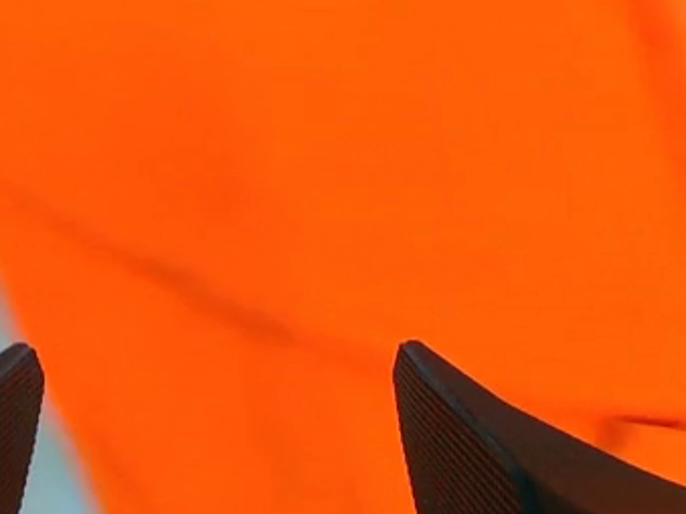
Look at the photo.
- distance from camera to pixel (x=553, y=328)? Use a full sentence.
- Pixel (x=553, y=328) lies at roughly 27.9 centimetres from the camera.
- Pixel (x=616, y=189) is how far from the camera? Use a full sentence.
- From where the picture was taken, pixel (x=616, y=189) is about 27.8 centimetres away.
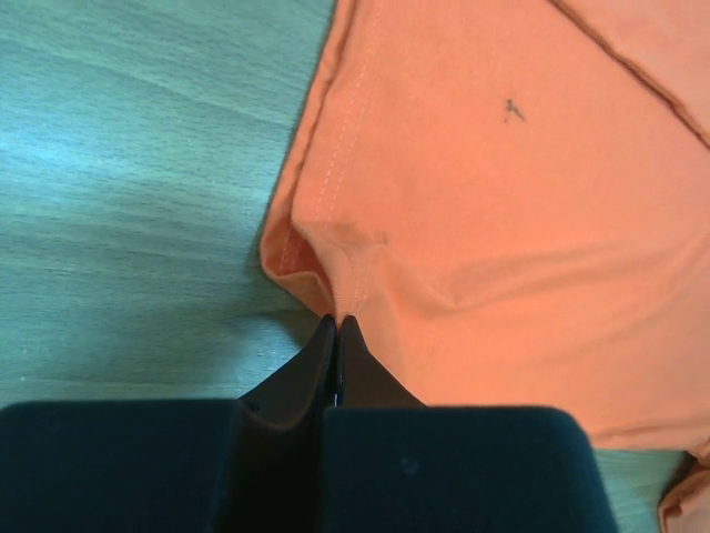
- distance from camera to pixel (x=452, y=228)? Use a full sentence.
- Pixel (x=452, y=228) lies at roughly 21.1 centimetres from the camera.
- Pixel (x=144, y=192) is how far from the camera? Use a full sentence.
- From where the picture was taken, pixel (x=144, y=192) is about 14.9 centimetres away.
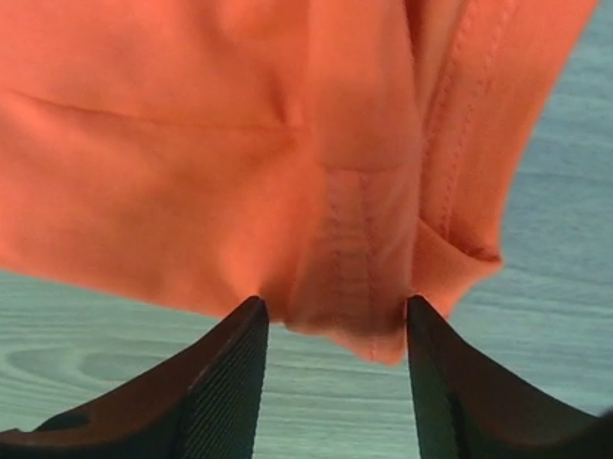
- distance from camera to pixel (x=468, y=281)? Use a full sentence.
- Pixel (x=468, y=281) lies at roughly 16.3 centimetres from the camera.
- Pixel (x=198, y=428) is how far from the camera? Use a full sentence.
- From where the picture was taken, pixel (x=198, y=428) is about 8.4 centimetres away.
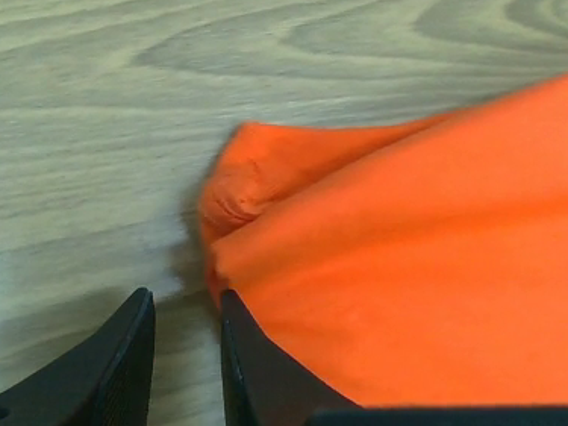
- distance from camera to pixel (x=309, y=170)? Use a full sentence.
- Pixel (x=309, y=170) lies at roughly 16.9 centimetres from the camera.
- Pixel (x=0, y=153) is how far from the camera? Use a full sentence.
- From where the picture was taken, pixel (x=0, y=153) is about 14.9 centimetres away.
